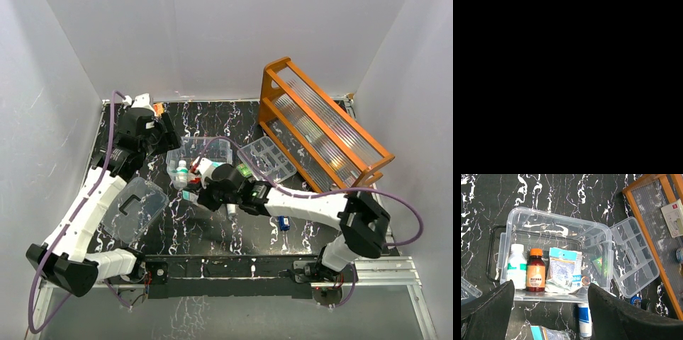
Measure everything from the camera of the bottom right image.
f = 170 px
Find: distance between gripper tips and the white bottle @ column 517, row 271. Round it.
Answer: 23cm.
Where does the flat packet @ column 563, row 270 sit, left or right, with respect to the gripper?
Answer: Right.
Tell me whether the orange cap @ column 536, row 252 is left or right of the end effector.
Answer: Left.
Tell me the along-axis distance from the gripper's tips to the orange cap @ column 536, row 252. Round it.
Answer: 19cm.
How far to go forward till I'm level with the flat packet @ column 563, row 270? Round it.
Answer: 17cm.
